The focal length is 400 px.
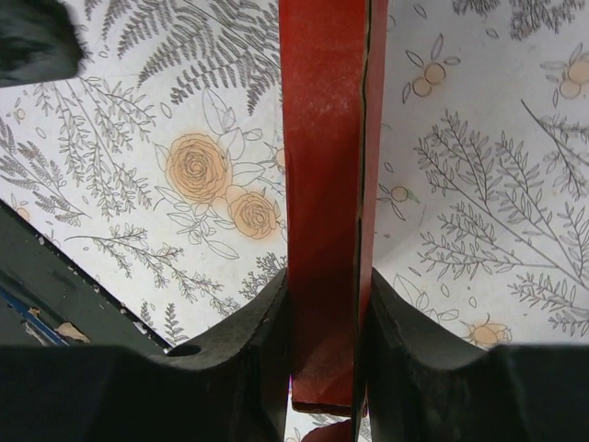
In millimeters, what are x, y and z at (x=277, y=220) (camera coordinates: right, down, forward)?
(-9, 0, 224)

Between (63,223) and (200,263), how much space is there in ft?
0.33

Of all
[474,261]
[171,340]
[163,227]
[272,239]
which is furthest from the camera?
[171,340]

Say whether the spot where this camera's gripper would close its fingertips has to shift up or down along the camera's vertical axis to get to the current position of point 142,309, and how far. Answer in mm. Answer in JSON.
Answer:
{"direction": "down", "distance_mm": 39}

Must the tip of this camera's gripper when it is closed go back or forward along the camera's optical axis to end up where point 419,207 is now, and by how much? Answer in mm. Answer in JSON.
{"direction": "forward", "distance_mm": 48}

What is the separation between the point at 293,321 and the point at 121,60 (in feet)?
0.61

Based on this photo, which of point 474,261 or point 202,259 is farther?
point 202,259

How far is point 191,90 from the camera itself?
21.8 cm

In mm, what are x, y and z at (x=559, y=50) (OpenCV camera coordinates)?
(113, -73, 160)

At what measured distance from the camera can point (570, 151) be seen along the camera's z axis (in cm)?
16.8

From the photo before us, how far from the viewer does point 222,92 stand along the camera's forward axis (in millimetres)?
213

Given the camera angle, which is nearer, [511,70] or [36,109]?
[511,70]

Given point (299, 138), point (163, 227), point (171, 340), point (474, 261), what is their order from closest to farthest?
1. point (299, 138)
2. point (474, 261)
3. point (163, 227)
4. point (171, 340)

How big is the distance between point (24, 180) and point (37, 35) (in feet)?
0.77

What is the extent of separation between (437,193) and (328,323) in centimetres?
10.8

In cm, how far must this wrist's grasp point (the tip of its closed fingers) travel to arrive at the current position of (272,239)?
8.3

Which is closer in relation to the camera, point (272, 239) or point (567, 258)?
point (567, 258)

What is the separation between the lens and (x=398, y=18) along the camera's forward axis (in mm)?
177

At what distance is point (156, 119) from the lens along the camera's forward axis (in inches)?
9.03

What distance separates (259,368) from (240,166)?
0.17 meters

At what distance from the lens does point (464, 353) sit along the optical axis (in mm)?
67

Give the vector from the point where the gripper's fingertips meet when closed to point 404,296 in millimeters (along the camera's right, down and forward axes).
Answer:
(47, 21, 64)

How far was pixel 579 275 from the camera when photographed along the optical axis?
0.18 metres

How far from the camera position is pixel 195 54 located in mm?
212

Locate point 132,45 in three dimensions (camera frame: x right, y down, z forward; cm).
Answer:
(-8.6, -9.4, 22.2)

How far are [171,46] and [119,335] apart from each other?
193 millimetres

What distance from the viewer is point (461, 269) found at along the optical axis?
0.20 metres
